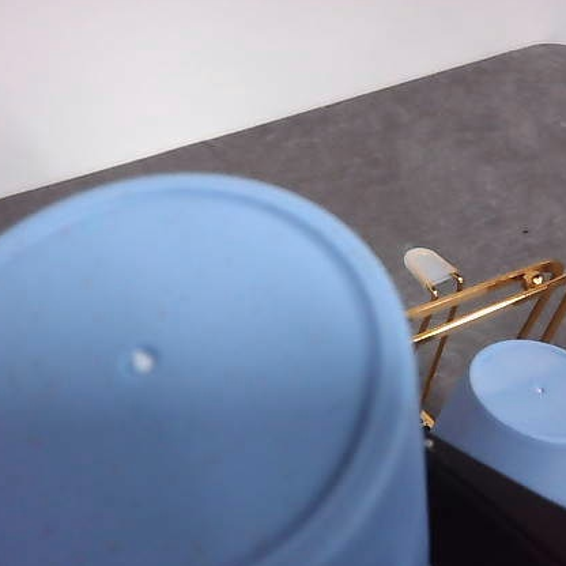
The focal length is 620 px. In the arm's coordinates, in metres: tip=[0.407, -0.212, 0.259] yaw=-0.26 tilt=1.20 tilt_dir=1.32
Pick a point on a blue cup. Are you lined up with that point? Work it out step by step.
Blue cup: pixel (529, 411)
Spot straight below the gripper: (233, 448)
Error right in the picture ≈ 0.122 m
Error up in the picture ≈ 0.088 m
Picture right, in the arm's axes = (cos(yaw), sin(yaw)) = (cos(-0.26), sin(-0.26)) = (0.966, -0.257)
Picture up, in the arm's axes = (-sin(yaw), cos(yaw)) = (0.257, 0.966)
Move = error right × picture right + error up × picture up = 0.122 × (0.966, -0.257) + 0.088 × (0.257, 0.966) = (0.140, 0.054) m
New position = tip + move = (0.407, -0.212) + (0.140, 0.054) = (0.547, -0.158) m
Distance to move = √(0.140² + 0.054²) = 0.150 m
Lined up (within 0.02 m)? 0.150 ≥ 0.02, so no
